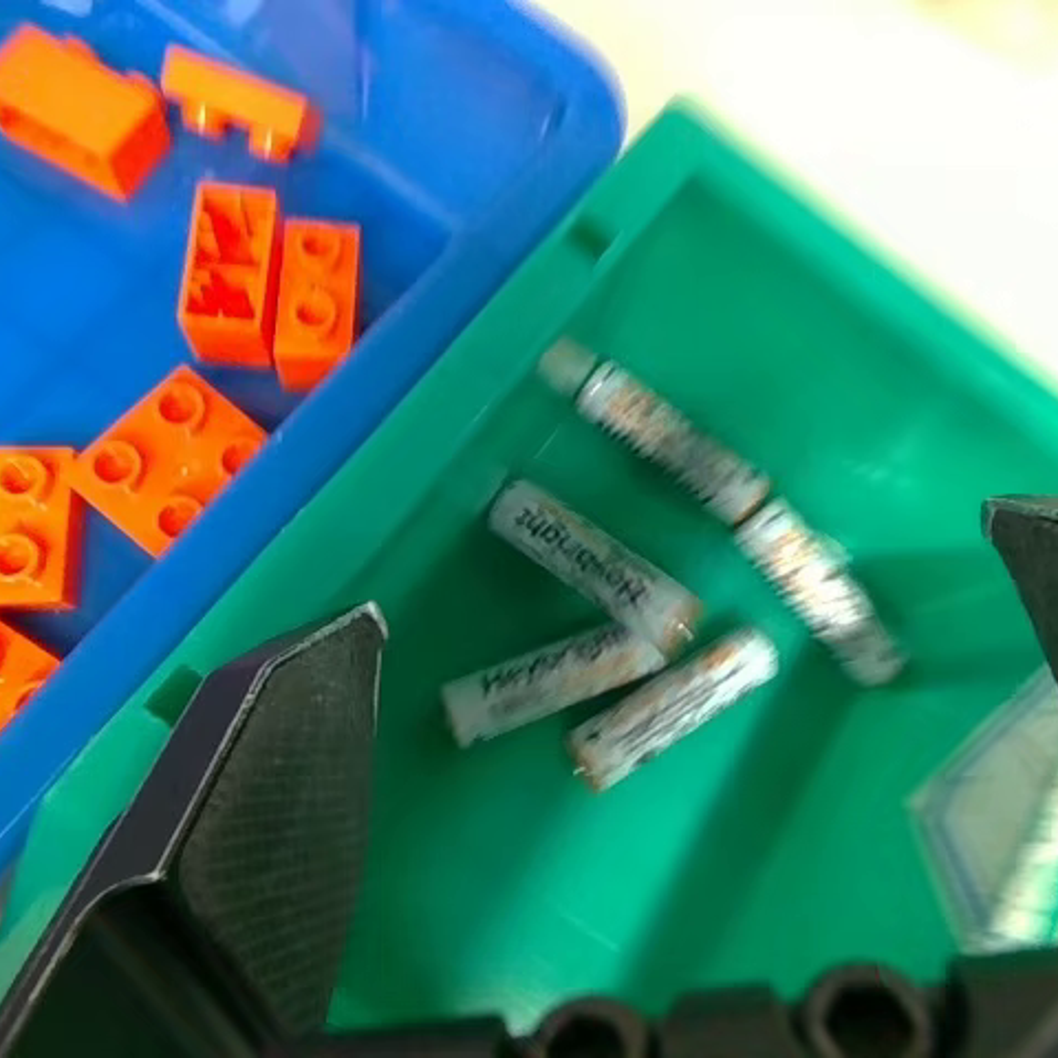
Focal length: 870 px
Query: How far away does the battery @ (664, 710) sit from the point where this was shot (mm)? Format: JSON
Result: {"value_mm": 196}
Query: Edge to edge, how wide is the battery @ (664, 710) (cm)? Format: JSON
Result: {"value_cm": 1.4}
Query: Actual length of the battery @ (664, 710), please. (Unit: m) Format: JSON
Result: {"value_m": 0.054}
